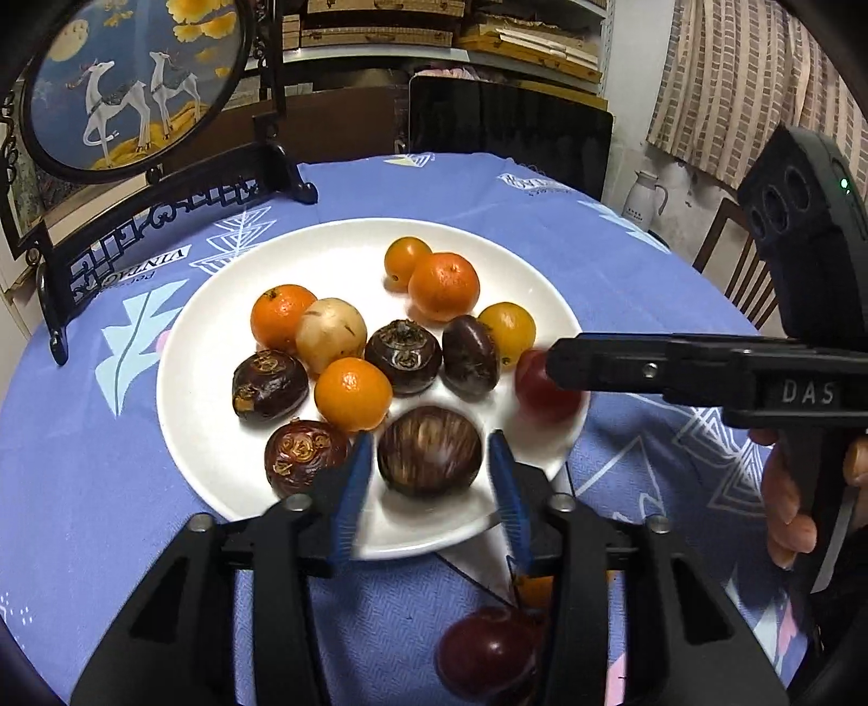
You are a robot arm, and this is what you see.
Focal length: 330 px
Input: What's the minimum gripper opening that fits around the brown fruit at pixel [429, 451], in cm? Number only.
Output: 3.7
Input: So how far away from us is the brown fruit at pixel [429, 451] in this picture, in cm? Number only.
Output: 10.8
